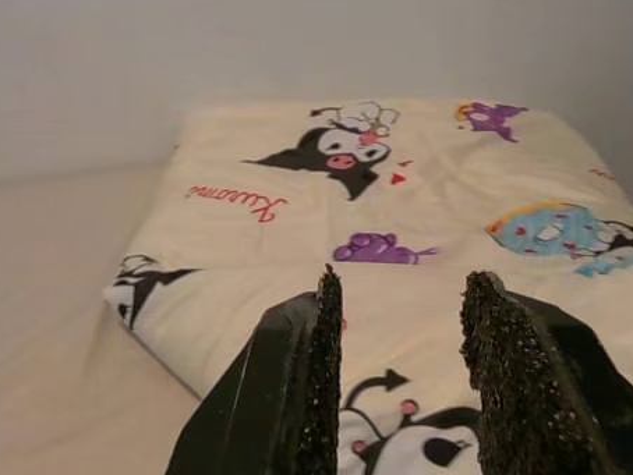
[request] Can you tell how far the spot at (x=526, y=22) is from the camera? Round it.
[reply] 35 inches
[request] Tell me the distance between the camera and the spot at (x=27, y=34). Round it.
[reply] 35 inches
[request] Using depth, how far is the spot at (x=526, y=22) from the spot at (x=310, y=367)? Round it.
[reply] 38 inches
